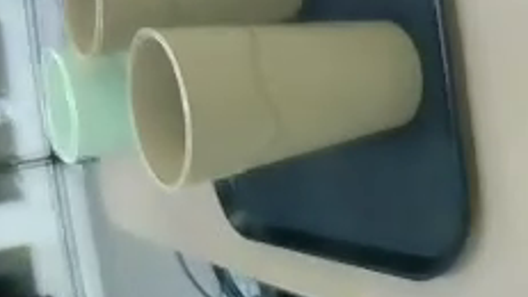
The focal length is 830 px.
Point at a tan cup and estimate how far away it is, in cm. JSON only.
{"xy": [232, 101], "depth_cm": 41.4}
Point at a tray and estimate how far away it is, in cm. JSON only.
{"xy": [382, 202], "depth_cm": 54.2}
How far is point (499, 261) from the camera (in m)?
0.462
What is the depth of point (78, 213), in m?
4.271
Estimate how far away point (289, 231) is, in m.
0.654
